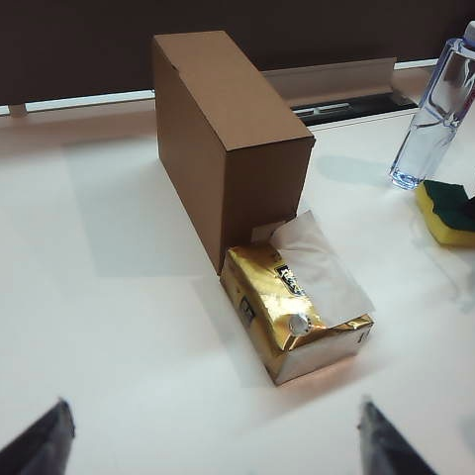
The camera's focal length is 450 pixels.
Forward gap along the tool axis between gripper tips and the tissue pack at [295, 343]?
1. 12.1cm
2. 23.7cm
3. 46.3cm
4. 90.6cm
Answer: 2
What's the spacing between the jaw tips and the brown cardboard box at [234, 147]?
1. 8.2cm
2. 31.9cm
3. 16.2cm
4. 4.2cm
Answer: 2
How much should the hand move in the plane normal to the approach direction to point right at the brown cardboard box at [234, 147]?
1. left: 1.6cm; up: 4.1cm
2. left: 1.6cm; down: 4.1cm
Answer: 2
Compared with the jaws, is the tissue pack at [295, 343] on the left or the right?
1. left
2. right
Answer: 2
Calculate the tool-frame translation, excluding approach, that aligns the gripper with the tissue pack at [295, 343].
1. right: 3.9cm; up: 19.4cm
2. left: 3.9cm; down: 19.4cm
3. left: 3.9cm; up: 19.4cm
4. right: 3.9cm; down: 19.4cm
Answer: 4
